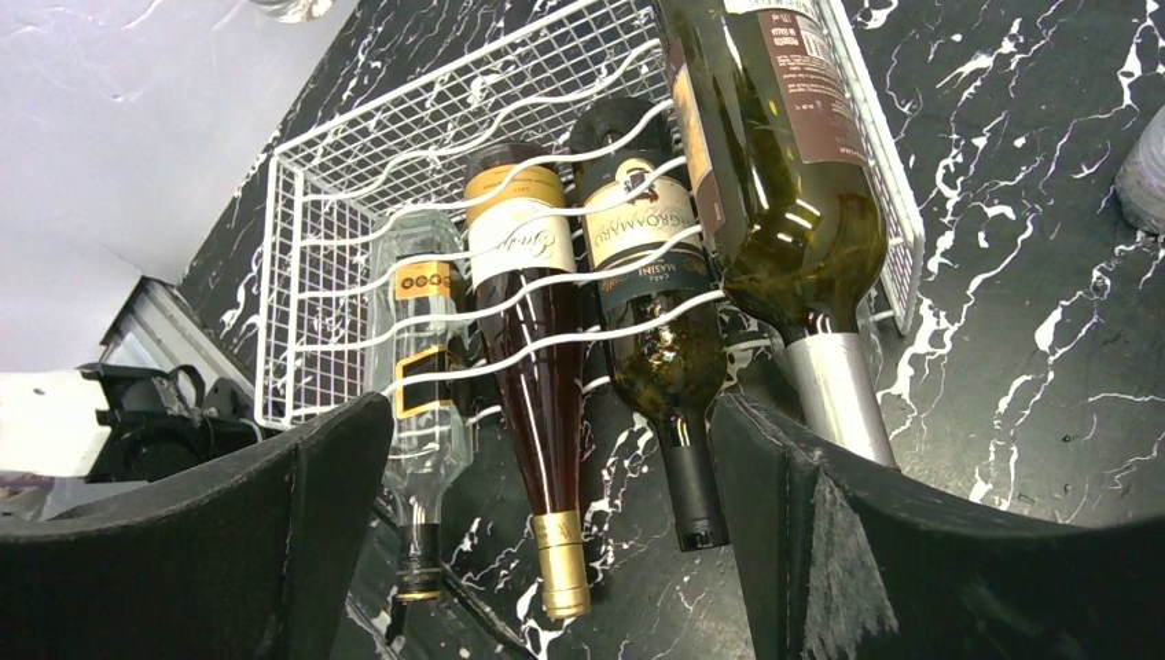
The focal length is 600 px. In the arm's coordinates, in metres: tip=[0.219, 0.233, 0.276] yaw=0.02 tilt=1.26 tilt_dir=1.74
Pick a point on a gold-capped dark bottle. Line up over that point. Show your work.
Gold-capped dark bottle: pixel (794, 230)
Going straight down, the gripper lands at: (743, 495)
Gap right in the picture ≈ 0.059 m
Gap up in the picture ≈ 0.085 m
Picture right, in the arm's axes = (cos(yaw), sin(yaw)) = (cos(0.02), sin(0.02)) = (1.000, 0.020)
Picture up, in the arm's axes = (-sin(yaw), cos(yaw)) = (-0.020, 1.000)
Move = gap right × picture right + gap up × picture up = 0.059 × (1.000, 0.020) + 0.085 × (-0.020, 1.000) = (0.057, 0.086) m
New position = tip + move = (0.219, 0.233) + (0.057, 0.086) = (0.276, 0.319) m
Distance to move = √(0.057² + 0.086²) = 0.103 m
Already lined up (within 0.02 m)? 0.103 ≥ 0.02, so no
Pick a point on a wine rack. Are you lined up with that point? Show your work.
Wine rack: pixel (374, 165)
Going straight down, the gripper lands at: (743, 495)
Gap right in the picture ≈ -0.229 m
Gap up in the picture ≈ 0.243 m
Picture right, in the arm's axes = (cos(yaw), sin(yaw)) = (cos(0.02), sin(0.02)) = (1.000, 0.020)
Picture up, in the arm's axes = (-sin(yaw), cos(yaw)) = (-0.020, 1.000)
Move = gap right × picture right + gap up × picture up = -0.229 × (1.000, 0.020) + 0.243 × (-0.020, 1.000) = (-0.234, 0.238) m
New position = tip + move = (0.219, 0.233) + (-0.234, 0.238) = (-0.015, 0.471) m
Distance to move = √((-0.234)² + 0.238²) = 0.334 m
Lined up (within 0.02 m)? 0.334 ≥ 0.02, so no
